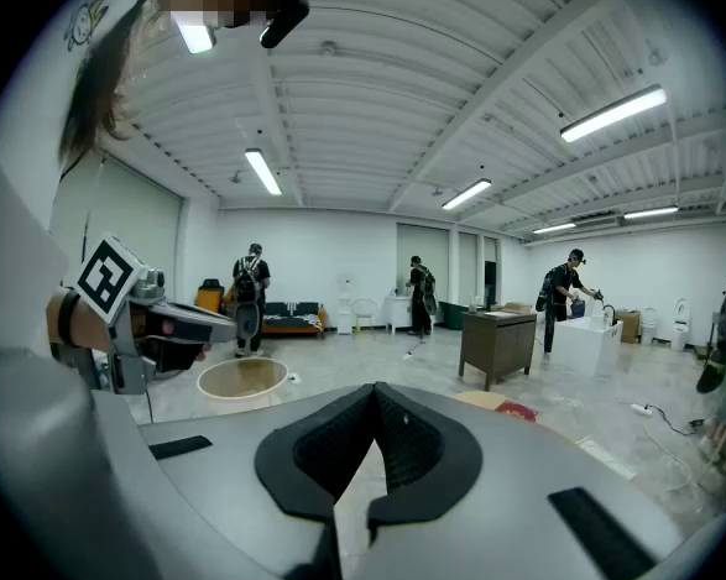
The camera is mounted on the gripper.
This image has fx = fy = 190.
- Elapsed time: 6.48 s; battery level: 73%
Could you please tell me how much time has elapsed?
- The elapsed time is 6.48 s.
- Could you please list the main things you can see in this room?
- I can see a gripper, a second hand-held device with a square black-and-white marker, several people in dark clothes, a round bin, a brown desk, a sofa, a white tub-like box, cables and ceiling lights.
- What's the distance from my viewpoint to the point seen at 516,411?
- I'd say 0.57 meters.
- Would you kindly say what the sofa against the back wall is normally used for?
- Sitting and resting
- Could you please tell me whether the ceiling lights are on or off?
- Switched on
